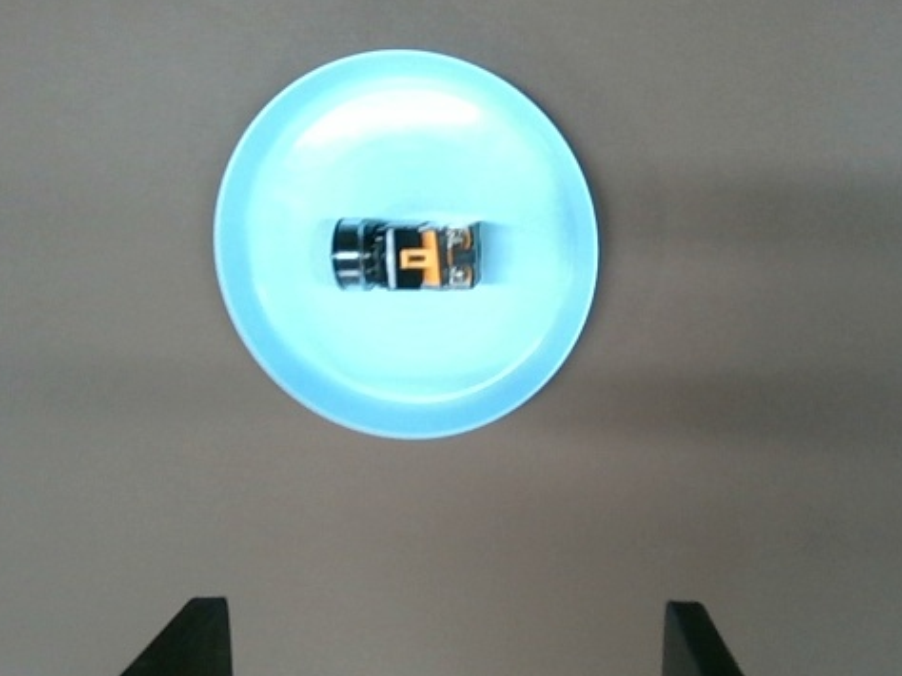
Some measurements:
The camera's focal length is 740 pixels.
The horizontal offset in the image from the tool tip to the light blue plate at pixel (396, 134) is 3.6 cm to the left.
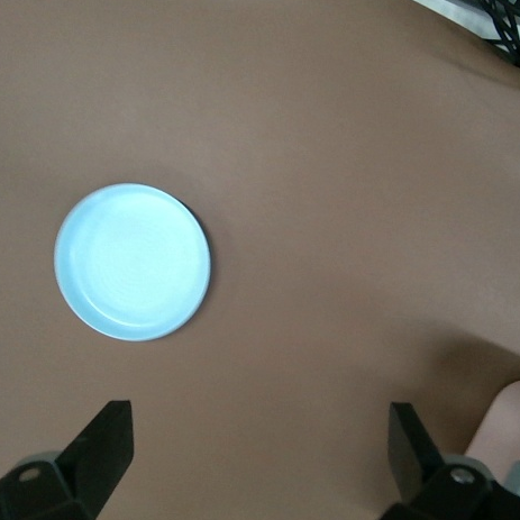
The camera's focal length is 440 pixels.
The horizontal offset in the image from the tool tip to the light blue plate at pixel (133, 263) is 17.7 cm to the left.
